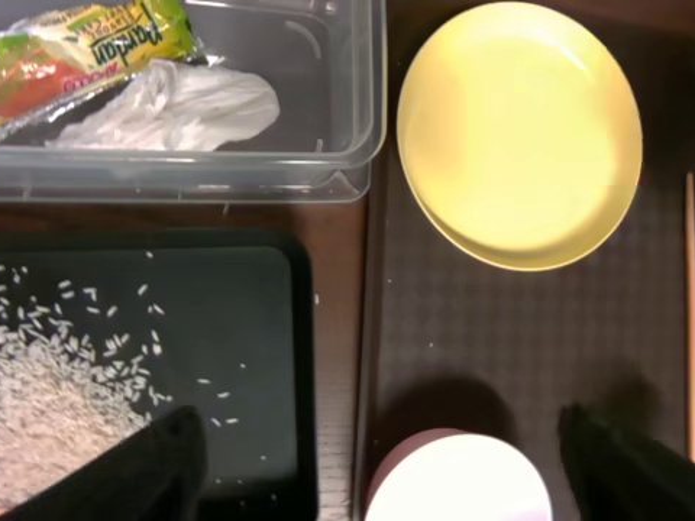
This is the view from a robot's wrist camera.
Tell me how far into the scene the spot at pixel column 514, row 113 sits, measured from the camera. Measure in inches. 13.0 in
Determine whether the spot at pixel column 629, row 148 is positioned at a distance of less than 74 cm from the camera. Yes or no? yes
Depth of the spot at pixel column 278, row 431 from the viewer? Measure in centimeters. 30.4 cm
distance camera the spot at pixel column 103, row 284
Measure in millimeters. 291 mm
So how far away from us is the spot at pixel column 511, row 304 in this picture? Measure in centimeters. 33.1 cm
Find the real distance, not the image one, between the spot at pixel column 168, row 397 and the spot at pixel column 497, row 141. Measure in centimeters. 27.7 cm
